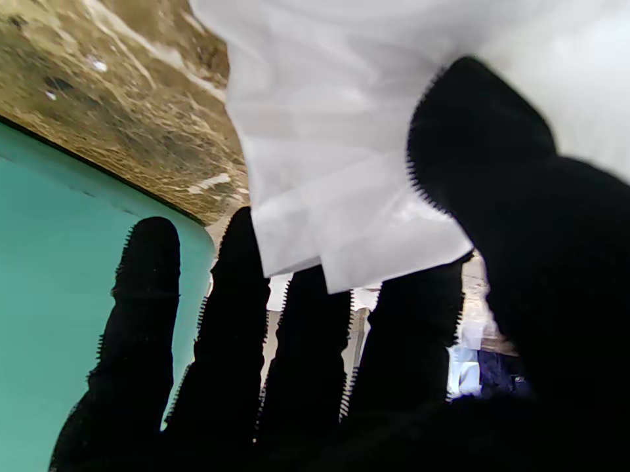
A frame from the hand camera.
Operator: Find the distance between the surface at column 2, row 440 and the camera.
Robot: 13.0 centimeters
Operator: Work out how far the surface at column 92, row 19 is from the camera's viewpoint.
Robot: 8.5 centimeters
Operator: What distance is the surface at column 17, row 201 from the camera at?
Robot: 14.0 centimeters
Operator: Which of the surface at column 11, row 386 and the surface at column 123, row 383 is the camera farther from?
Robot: the surface at column 11, row 386
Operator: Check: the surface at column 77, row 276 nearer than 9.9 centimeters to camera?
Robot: no
